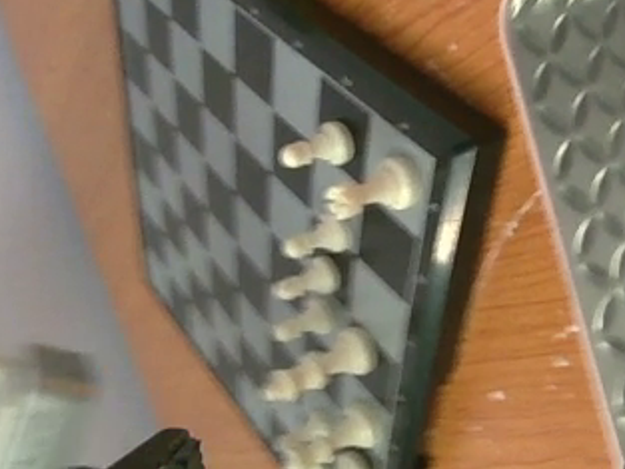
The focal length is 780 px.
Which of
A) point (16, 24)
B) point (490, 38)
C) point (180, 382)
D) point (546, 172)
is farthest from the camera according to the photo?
point (16, 24)

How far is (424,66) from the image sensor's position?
10.02 inches

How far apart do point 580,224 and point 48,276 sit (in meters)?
0.730

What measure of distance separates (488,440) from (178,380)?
0.403m

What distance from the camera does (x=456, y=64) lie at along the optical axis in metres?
0.241

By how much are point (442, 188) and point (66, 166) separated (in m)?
0.580

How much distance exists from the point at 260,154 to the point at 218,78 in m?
0.043

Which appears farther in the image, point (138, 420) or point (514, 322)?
point (138, 420)

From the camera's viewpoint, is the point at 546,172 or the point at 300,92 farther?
the point at 300,92

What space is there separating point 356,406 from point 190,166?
16.2 cm

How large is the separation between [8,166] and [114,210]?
226 millimetres

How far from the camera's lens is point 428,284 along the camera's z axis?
26.7cm

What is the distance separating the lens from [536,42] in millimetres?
155

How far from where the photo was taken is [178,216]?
0.467 meters

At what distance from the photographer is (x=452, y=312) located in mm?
272

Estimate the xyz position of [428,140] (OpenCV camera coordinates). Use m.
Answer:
(0.036, -0.029, 0.240)

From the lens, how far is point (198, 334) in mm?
509

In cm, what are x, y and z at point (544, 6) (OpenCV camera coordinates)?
(4.8, -4.7, 15.5)

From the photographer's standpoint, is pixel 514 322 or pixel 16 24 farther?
pixel 16 24

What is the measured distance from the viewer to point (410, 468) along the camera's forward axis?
1.082ft

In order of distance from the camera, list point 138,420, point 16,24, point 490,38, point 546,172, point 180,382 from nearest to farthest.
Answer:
point 546,172 → point 490,38 → point 180,382 → point 16,24 → point 138,420

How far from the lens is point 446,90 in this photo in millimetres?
244

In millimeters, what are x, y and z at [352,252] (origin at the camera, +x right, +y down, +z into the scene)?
(16, 7, 303)
